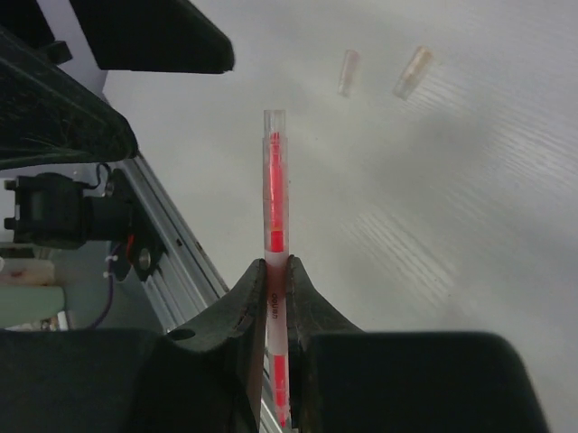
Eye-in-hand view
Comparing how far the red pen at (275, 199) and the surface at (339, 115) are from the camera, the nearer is the red pen at (275, 199).
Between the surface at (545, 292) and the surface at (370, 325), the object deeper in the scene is the surface at (370, 325).
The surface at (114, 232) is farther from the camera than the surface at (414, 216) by 0.24 m.
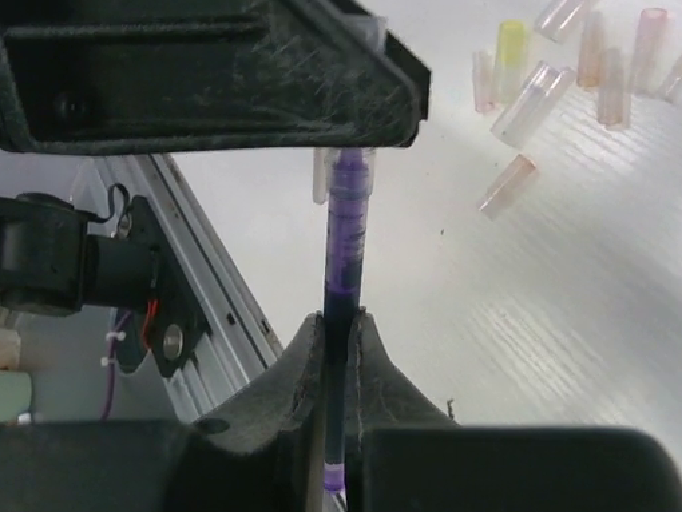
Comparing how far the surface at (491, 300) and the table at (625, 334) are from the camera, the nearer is the table at (625, 334).
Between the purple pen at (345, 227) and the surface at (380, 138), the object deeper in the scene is the purple pen at (345, 227).
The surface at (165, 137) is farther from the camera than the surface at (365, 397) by 0.03 m.
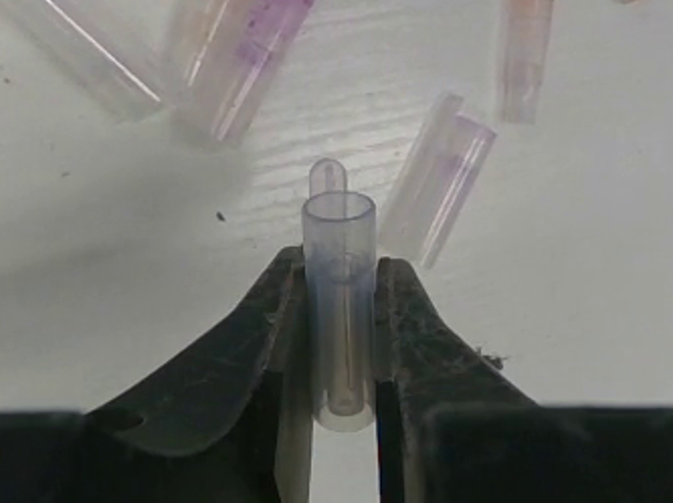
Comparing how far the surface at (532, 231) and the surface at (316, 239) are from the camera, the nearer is the surface at (316, 239).
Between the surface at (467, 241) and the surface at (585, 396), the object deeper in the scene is the surface at (585, 396).
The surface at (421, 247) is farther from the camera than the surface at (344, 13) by 0.03 m.
